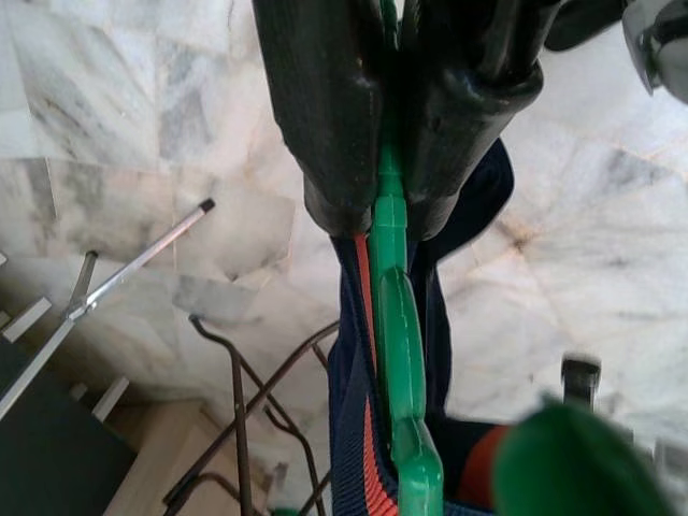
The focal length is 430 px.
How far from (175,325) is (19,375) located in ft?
1.91

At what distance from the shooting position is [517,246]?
37.15 inches

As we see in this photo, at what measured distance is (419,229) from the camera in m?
0.08

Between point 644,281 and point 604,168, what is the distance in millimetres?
299

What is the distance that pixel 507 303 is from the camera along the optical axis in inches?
41.00

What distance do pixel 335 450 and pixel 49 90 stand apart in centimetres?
111.6

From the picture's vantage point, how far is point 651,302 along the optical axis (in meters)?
0.96

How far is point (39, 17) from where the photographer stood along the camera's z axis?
2.743 ft

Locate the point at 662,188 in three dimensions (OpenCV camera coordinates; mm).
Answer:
(602, -148, 807)

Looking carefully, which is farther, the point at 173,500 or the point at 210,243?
the point at 210,243

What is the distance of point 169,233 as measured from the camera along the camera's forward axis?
3.189ft

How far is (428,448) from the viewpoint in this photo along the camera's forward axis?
65mm

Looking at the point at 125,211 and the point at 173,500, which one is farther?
the point at 125,211

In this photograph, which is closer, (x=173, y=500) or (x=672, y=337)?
(x=173, y=500)

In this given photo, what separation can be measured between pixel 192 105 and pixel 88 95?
242 mm

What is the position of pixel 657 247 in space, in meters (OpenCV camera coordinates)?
(0.645, -0.039, 0.880)

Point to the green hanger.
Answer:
(396, 323)

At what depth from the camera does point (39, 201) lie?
1.13 meters
